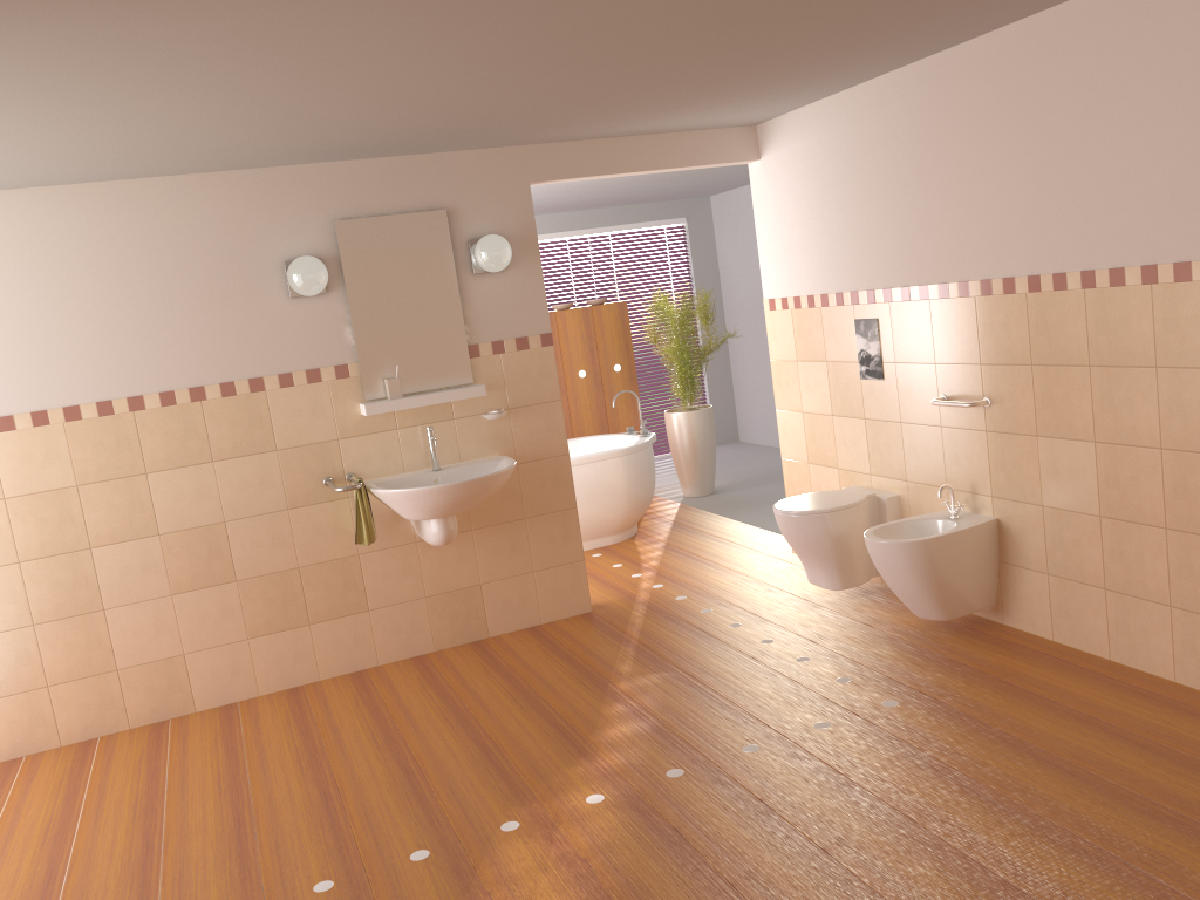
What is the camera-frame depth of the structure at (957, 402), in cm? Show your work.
Opposite edges: (931, 401), (991, 402)
Physical span parallel to the image plane ≈ 24.2 cm
Apparent span = √((991 - 931)² + (402 - 401)²) = 60 px
Focal length ≈ 1040 px
Depth = focal length × physical span / apparent span = 1040 × 24.2 / 60 = 419.5 cm
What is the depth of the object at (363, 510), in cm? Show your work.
Opposite edges: (358, 478), (366, 545)
Physical span parallel to the image plane ≈ 29.4 cm
Apparent span = √((366 - 358)² + (545 - 478)²) = 67 px
Depth = focal length × physical span / apparent span = 1040 × 29.4 / 67 = 456.4 cm
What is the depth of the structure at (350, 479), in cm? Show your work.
Opposite edges: (324, 484), (363, 481)
Physical span parallel to the image plane ≈ 17.0 cm
Apparent span = √((363 - 324)² + (484 - 481)²) = 39 px
Depth = focal length × physical span / apparent span = 1040 × 17.0 / 39 = 453.3 cm
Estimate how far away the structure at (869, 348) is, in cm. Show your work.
Opposite edges: (865, 318), (872, 379)
Physical span parallel to the image plane ≈ 27.7 cm
Apparent span = √((872 - 865)² + (379 - 318)²) = 61 px
Depth = focal length × physical span / apparent span = 1040 × 27.7 / 61 = 472.3 cm
